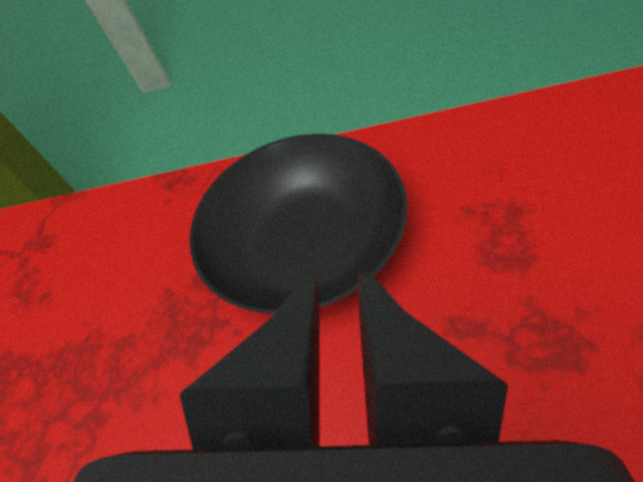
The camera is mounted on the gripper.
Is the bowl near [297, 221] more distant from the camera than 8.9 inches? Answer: yes
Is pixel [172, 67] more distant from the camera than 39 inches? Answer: yes
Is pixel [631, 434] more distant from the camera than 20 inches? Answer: no
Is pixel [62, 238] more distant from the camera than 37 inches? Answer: no
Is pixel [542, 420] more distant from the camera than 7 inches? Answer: yes
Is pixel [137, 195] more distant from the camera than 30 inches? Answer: no
